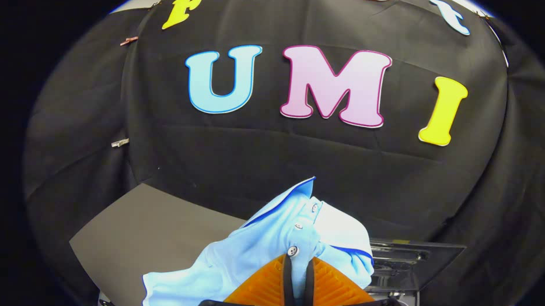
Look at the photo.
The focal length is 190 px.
The camera's distance to pixel (299, 38) comes out to 0.557 metres.
In camera coordinates, the washing machine at (405, 263) has a depth of 0.235 metres.
Along the camera's viewing axis, pixel (400, 242) is 0.232 metres out.
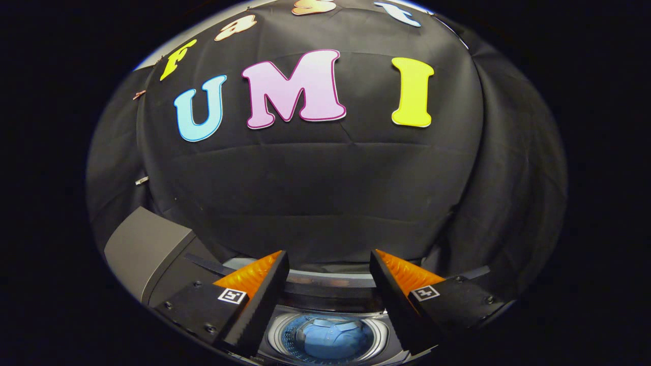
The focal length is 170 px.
The camera's distance to pixel (446, 122) comes out to 0.459 metres.
In camera coordinates, pixel (287, 108) has a depth of 0.485 metres.
Along the camera's viewing axis, pixel (418, 254) is 0.843 metres out.
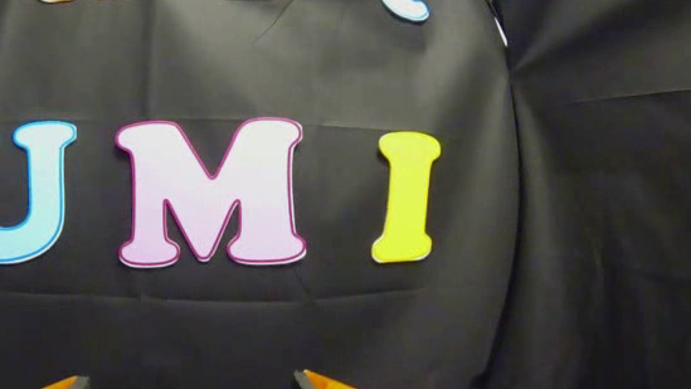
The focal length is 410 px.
The camera's distance to pixel (48, 52) comes out to 0.609 metres.
In camera coordinates, pixel (223, 120) has a depth of 0.722 metres.
Along the camera's viewing axis, pixel (239, 30) is 0.751 metres out.
